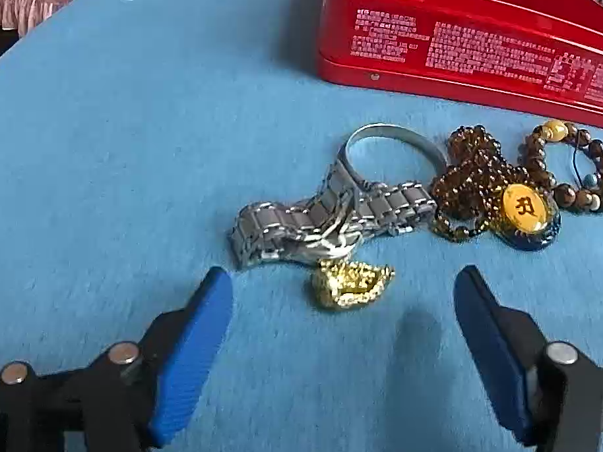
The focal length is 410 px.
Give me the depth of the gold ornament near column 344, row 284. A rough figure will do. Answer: 13 centimetres.
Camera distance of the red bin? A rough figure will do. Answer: 21 centimetres.
